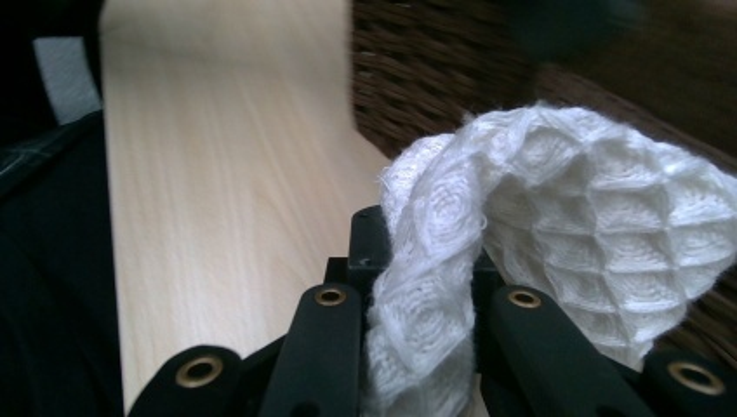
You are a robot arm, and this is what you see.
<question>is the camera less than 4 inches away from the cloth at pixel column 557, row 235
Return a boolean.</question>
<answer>true</answer>
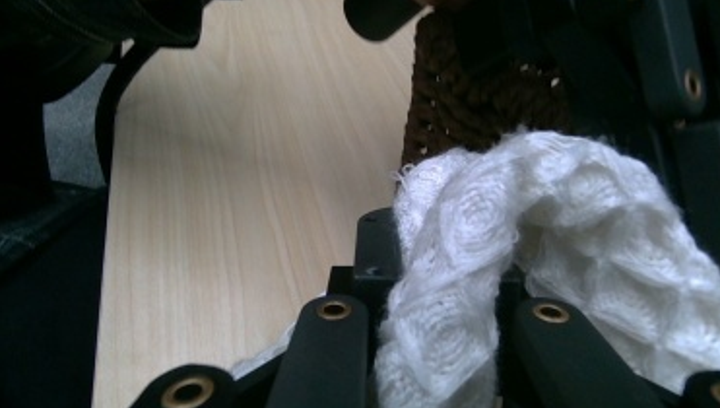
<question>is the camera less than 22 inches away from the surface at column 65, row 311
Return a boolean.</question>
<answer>true</answer>
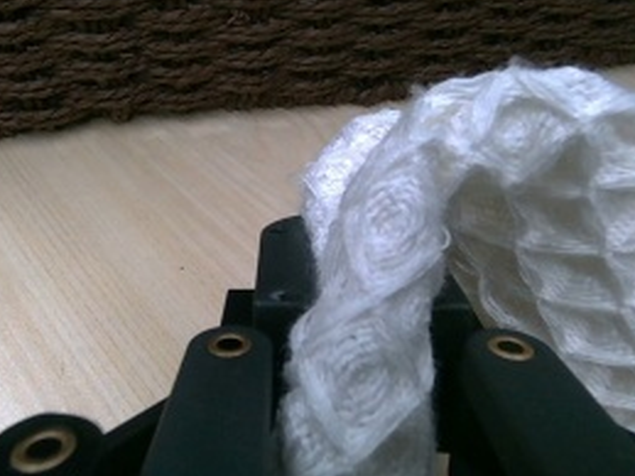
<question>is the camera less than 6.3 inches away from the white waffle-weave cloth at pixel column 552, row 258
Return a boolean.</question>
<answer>true</answer>
